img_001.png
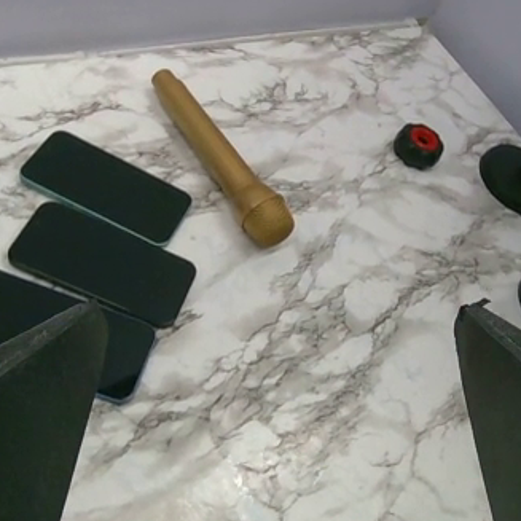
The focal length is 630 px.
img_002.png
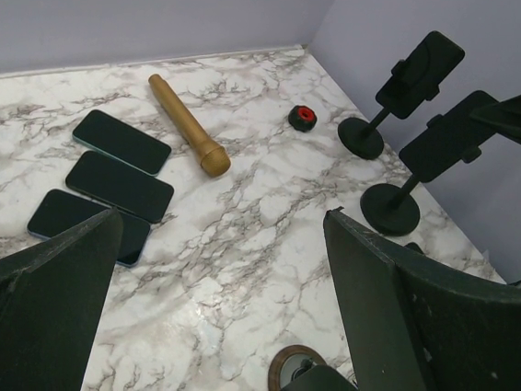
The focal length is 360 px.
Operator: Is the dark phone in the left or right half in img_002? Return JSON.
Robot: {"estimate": "left"}
